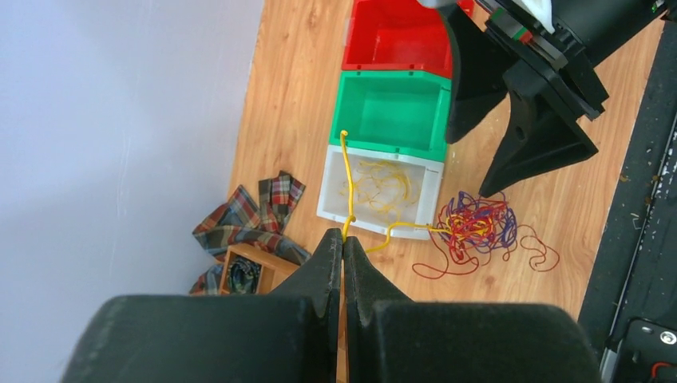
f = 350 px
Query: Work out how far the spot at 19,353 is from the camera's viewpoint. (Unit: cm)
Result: 53.5cm
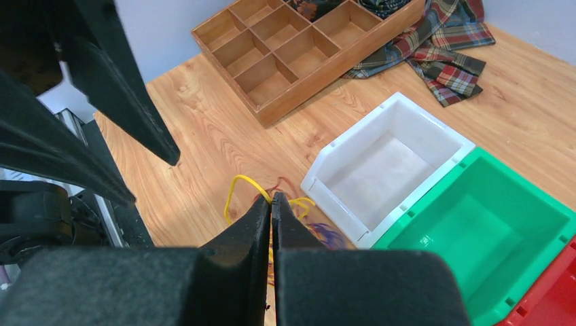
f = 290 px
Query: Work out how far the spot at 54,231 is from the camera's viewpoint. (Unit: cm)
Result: 30.7cm
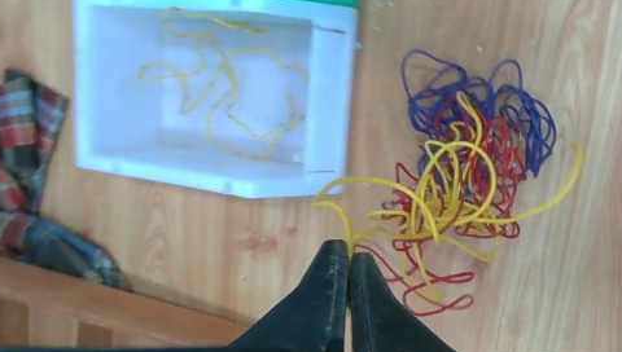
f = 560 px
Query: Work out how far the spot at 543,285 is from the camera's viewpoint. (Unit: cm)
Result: 35.5cm
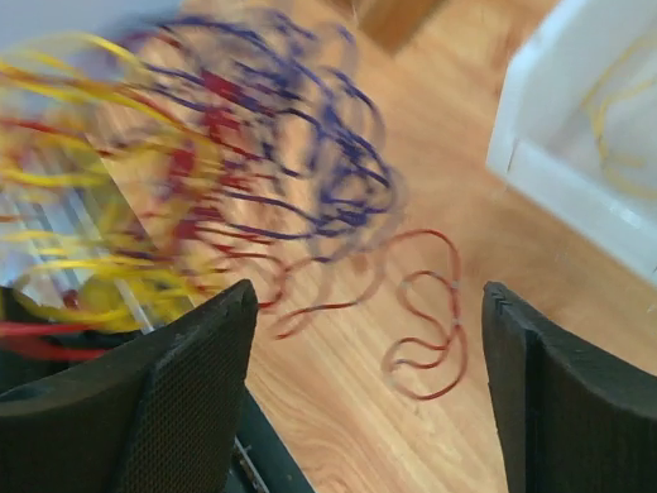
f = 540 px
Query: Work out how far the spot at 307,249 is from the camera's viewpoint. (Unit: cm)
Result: 38.2cm
